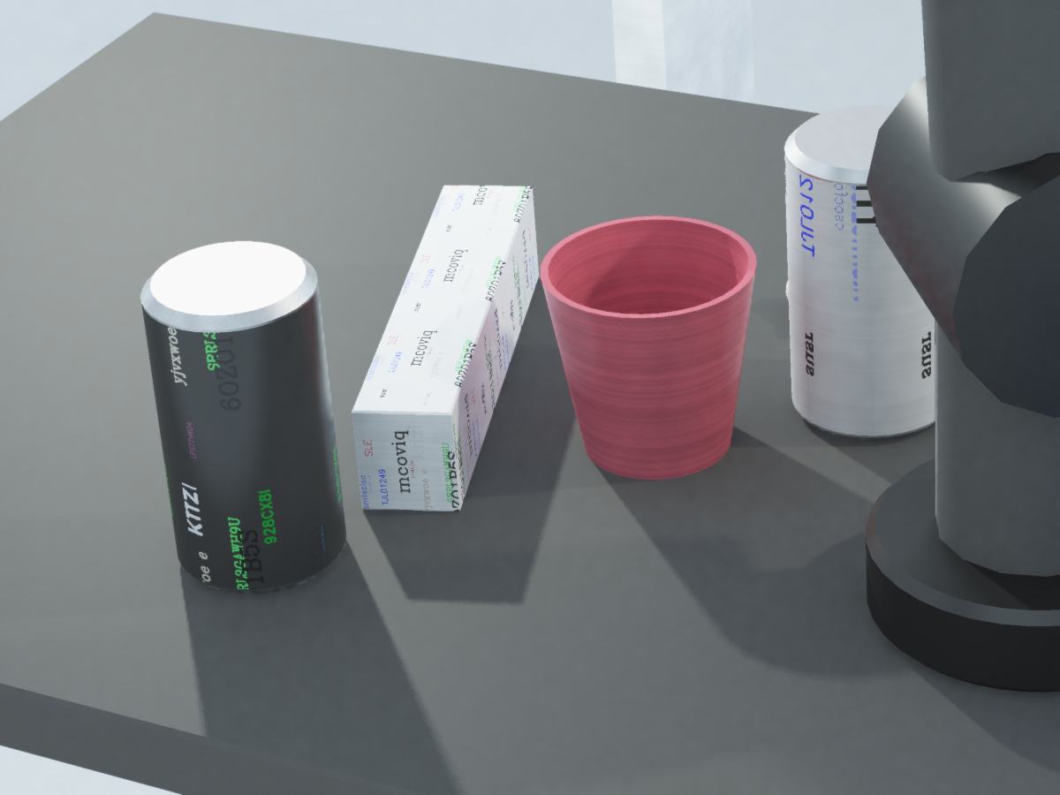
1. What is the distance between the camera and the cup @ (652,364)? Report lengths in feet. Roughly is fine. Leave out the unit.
4
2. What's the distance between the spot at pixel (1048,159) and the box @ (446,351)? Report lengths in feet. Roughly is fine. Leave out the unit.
1
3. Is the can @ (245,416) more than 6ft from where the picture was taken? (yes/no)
No
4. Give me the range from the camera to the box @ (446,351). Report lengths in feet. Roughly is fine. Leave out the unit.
4
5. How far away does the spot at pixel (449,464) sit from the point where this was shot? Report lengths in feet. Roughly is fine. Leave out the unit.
4
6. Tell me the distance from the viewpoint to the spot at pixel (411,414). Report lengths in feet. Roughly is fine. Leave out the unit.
4
